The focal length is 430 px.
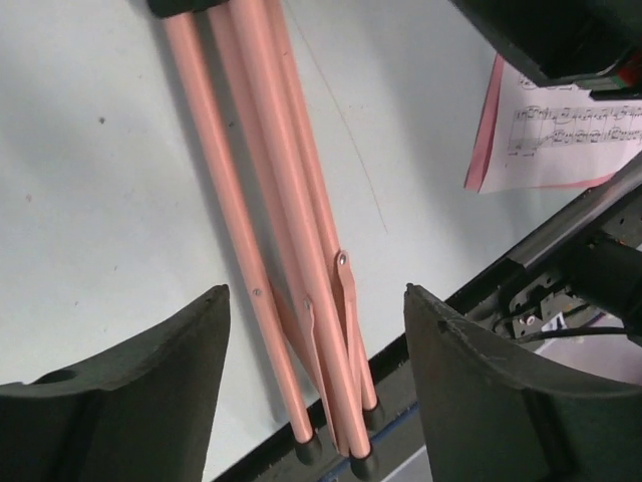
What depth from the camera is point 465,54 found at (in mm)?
276

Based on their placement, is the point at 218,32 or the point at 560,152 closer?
the point at 218,32

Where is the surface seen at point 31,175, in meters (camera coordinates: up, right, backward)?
(0.030, -0.133, -0.196)

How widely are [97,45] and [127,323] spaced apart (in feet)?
0.475

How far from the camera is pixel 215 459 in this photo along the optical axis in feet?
1.041

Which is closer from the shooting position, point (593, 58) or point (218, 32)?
point (593, 58)

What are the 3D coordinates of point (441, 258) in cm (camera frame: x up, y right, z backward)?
(-1.4, 9.5, -34.0)

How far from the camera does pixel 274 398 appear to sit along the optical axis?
31.8 centimetres

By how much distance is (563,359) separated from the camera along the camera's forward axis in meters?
0.491

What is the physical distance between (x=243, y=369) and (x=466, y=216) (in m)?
0.201

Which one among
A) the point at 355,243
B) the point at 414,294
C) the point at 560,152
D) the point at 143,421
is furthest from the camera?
the point at 560,152

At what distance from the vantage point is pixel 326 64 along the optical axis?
23.8 centimetres

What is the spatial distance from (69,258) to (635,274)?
41.7 centimetres

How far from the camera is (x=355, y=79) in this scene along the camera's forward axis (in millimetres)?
249

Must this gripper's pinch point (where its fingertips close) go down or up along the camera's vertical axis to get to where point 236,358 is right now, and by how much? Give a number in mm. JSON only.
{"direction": "down", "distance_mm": 60}

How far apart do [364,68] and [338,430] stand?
0.228m

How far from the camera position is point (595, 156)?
373 mm

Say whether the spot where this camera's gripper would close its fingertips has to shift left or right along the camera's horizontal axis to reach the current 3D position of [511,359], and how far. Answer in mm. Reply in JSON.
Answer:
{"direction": "right", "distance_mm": 38}

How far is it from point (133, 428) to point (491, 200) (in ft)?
1.055

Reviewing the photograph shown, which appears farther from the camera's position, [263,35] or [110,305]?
[110,305]

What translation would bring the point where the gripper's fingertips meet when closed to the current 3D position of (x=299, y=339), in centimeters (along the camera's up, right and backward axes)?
(-4.3, -1.2, -12.3)

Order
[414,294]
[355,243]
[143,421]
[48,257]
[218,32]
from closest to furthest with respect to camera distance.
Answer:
[143,421], [414,294], [218,32], [48,257], [355,243]

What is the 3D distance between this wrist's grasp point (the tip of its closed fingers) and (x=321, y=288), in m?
0.083

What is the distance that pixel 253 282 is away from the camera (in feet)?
0.814

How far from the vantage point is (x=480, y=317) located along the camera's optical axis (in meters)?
0.389

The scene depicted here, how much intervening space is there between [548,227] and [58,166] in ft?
1.248

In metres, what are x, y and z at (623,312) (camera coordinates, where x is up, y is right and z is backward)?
(-0.061, 0.256, -0.361)
